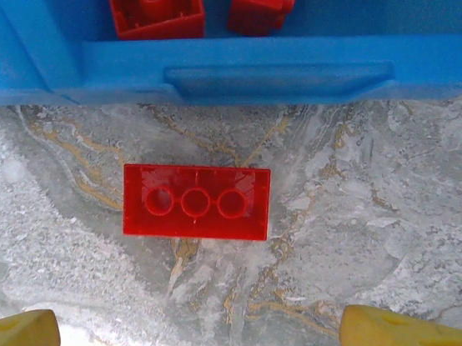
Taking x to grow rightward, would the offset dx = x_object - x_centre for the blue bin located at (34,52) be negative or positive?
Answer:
negative
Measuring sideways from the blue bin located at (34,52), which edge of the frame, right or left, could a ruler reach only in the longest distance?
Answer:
right
